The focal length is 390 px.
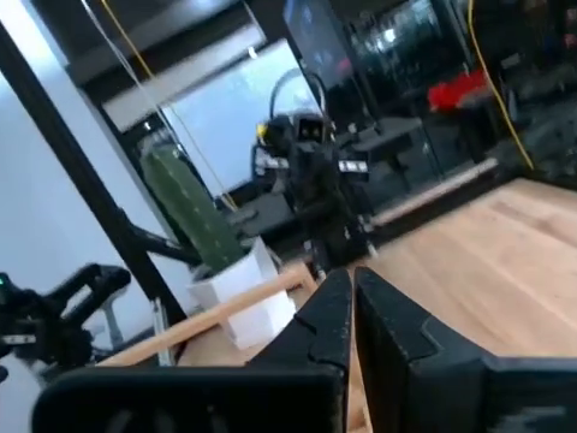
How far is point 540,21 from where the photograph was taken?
7.663 ft

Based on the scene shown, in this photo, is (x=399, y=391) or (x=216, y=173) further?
(x=216, y=173)

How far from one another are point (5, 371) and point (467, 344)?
82.2cm

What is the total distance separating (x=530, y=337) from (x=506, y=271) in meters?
0.133

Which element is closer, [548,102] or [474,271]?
[474,271]

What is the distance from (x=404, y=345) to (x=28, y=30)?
4178 millimetres

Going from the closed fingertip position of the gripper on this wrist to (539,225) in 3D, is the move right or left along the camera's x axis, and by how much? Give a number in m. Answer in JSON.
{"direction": "right", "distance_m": 0.342}

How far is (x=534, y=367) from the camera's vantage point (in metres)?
0.034

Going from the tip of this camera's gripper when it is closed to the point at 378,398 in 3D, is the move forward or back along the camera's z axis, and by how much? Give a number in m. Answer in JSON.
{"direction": "back", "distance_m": 0.032}

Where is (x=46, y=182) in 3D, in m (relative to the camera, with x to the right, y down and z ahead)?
(-1.543, -0.219, 2.583)

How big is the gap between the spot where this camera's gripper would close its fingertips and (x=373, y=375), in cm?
3.2

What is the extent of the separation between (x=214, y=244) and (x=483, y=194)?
51.4 centimetres

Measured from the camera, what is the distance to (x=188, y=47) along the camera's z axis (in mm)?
3574

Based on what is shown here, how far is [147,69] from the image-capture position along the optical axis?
3536 millimetres

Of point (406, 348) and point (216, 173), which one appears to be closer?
point (406, 348)

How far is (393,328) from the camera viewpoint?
6.8cm

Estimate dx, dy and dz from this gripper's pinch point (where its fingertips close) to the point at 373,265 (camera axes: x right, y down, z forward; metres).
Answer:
(0.135, 0.068, 0.584)

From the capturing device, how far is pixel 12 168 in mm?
2528

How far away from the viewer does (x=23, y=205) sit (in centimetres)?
255.6

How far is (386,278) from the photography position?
0.623 metres

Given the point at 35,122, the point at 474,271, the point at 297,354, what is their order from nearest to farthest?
the point at 297,354
the point at 474,271
the point at 35,122

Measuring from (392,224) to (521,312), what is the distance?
1.319 feet

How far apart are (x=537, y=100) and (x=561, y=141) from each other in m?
0.414

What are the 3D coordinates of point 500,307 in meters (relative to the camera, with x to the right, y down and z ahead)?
(0.238, 0.102, 0.421)

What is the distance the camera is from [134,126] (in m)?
3.610

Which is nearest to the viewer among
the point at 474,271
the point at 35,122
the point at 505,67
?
the point at 474,271

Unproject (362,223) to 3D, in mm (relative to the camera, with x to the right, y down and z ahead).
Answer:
(153, 14, 795)
